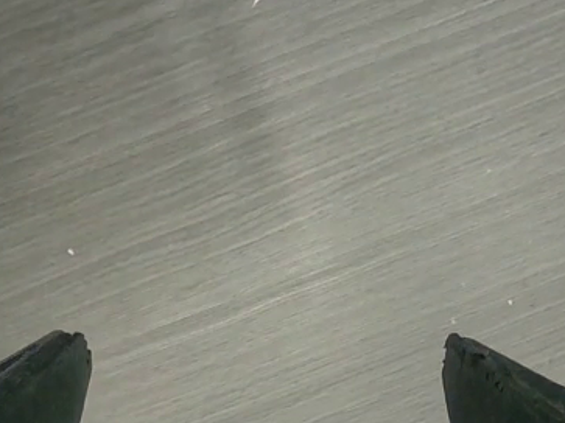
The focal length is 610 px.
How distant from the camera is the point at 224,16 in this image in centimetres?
28.9

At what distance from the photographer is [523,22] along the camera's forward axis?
309 mm

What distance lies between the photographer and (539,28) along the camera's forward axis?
31.1 cm

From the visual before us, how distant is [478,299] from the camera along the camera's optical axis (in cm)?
34.0

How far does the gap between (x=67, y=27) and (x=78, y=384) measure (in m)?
0.194

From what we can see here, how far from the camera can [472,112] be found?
1.036ft

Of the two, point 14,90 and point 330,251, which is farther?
point 330,251

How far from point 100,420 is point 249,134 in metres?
0.175

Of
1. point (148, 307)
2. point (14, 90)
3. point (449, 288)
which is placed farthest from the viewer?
point (449, 288)

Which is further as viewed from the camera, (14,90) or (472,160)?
(472,160)

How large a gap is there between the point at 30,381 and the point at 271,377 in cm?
23.6

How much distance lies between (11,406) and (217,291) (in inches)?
8.53

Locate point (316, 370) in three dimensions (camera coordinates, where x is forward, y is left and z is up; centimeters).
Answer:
(33.6, -1.9, -9.0)

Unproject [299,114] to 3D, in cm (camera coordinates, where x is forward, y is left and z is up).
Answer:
(30.4, -0.8, 4.7)

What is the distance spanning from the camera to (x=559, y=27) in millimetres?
312

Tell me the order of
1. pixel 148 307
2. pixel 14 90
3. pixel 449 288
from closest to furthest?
pixel 14 90 → pixel 148 307 → pixel 449 288

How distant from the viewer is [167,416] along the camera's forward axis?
1.082 feet

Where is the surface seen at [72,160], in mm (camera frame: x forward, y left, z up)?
(293, 100, 24)

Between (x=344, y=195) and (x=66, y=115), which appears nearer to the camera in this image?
(x=66, y=115)

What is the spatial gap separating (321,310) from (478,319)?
92 millimetres

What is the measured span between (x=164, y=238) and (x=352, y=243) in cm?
9.7

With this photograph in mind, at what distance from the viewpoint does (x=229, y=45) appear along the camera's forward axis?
292mm

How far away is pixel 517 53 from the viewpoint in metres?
0.312
